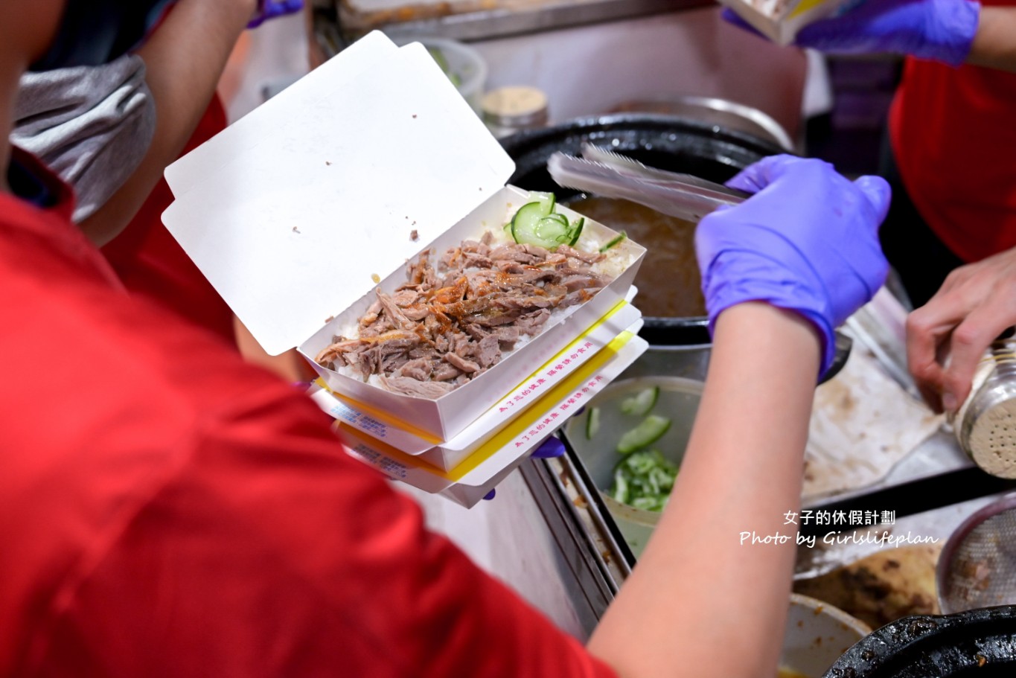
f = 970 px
Find the distance between the large black pot at <653, 152> and the camera. Answer in cm. Answer in a sentence.
The estimated depth of the large black pot at <653, 152> from the camera is 83.8 cm.

What gripper opening do I need for the sliced cucumber at <543, 224>? Answer in cm. Answer in a sentence.
The true width of the sliced cucumber at <543, 224> is 4.5 cm.

Before the grasp: does the shredded duck meat fit within a 10 cm grip aperture?
Yes

Distance from the large black pot at <653, 152> to the shredded duck meat at <462, 314>? Answer in cm. Answer in a sentence.
The distance separating the shredded duck meat at <462, 314> and the large black pot at <653, 152> is roughly 32.5 cm.

longest dimension the shredded duck meat
Answer in cm. Answer in a sentence.
The overall length of the shredded duck meat works out to 18.0 cm.

For my lab report, what is the width of the white paper lunch box at <358, 216>? Answer in cm. Answer in a sentence.
Edge to edge, the white paper lunch box at <358, 216> spans 20.1 cm.

Please work out how wide the purple nitrile glove at <796, 243> is. Answer in cm. Answer in a sentence.
Measured across, the purple nitrile glove at <796, 243> comes to 9.5 cm.

